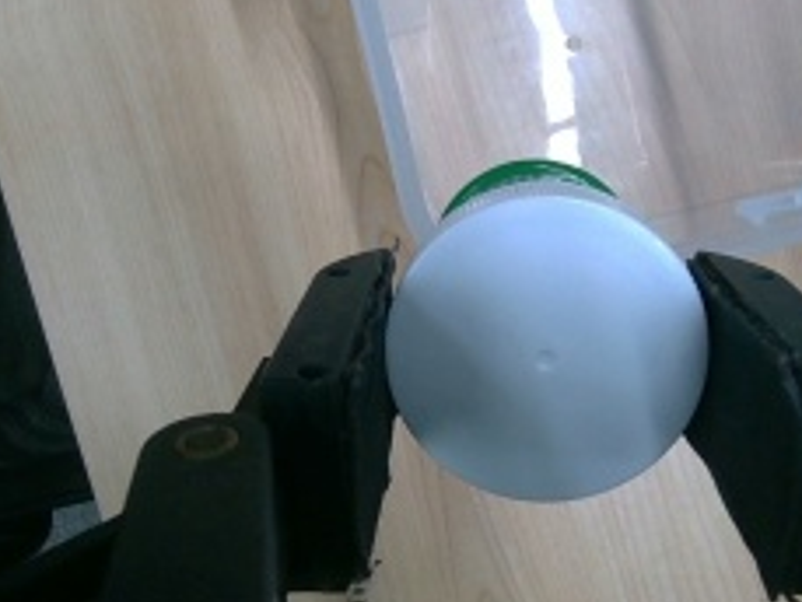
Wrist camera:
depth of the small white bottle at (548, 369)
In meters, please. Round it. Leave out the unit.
0.09
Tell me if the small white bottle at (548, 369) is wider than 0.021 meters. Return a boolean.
True
